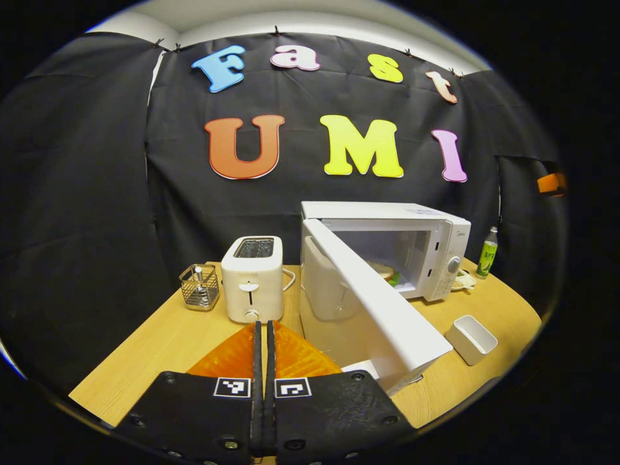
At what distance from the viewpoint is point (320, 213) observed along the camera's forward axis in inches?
16.75

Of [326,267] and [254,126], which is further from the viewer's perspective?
[254,126]

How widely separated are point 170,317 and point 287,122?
2.797ft

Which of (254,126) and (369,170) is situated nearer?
(254,126)

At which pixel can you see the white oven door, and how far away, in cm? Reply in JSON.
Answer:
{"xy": [374, 303], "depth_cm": 11.7}

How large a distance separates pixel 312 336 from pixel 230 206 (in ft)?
2.016

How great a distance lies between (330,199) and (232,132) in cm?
49.6

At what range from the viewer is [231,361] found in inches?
3.16

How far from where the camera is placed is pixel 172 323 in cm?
34.4

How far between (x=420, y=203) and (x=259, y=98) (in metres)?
0.877

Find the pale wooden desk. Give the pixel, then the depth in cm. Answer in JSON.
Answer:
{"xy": [168, 342], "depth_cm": 28.2}

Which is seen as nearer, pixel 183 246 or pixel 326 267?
pixel 326 267

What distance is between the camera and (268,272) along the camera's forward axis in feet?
1.187

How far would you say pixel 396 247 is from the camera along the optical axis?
597 mm

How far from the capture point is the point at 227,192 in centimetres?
71.3

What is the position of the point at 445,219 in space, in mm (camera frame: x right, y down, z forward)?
(328, -34, 417)

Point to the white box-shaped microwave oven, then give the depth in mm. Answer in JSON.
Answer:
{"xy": [426, 248], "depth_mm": 446}

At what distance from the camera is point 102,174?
39.3 cm

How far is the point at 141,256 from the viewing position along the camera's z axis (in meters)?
0.582

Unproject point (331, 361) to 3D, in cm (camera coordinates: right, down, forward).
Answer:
(1.5, 7.5, 8.8)
